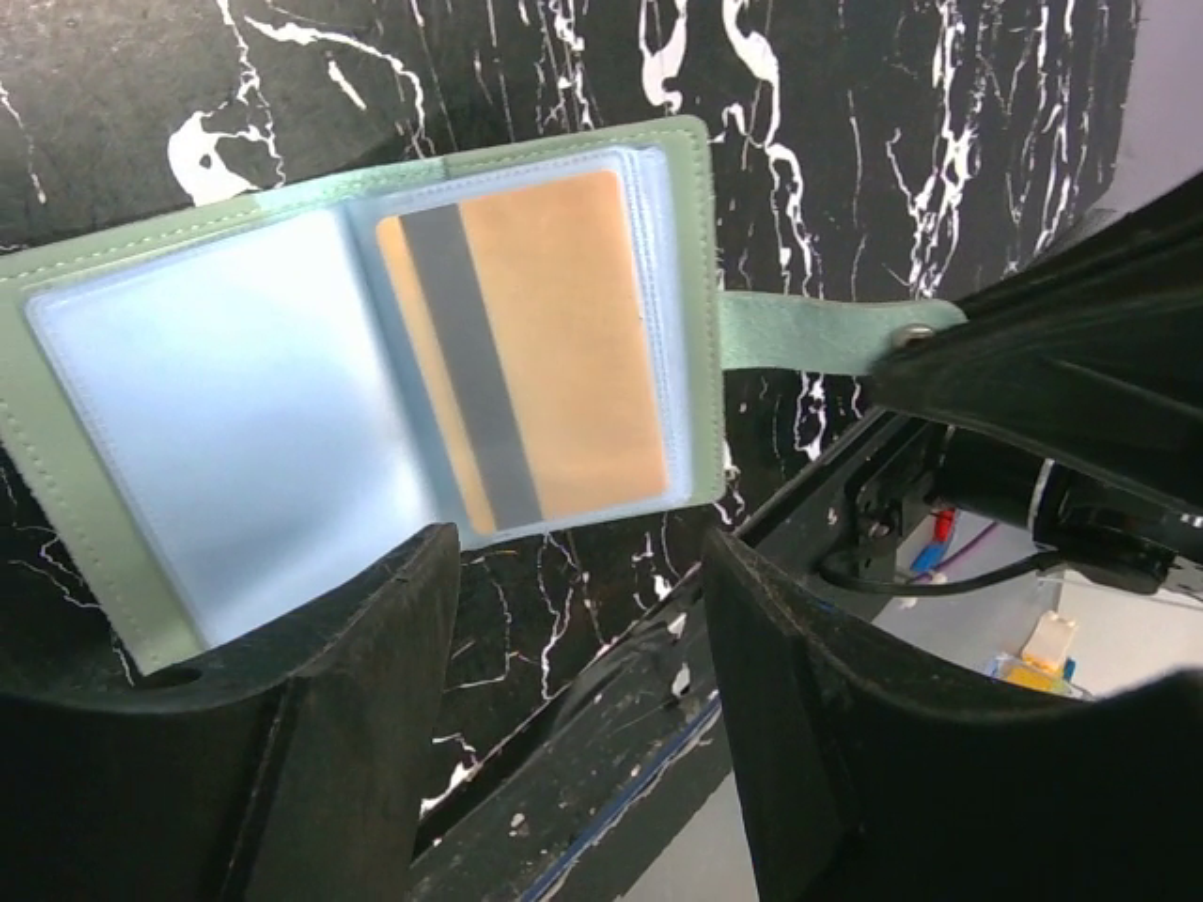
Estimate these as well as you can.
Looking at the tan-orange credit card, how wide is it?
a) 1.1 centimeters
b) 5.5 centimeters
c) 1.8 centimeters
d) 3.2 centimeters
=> b
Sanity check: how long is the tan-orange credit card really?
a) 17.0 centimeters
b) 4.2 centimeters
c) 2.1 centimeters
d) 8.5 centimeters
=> d
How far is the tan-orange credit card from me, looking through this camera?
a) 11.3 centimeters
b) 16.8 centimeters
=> b
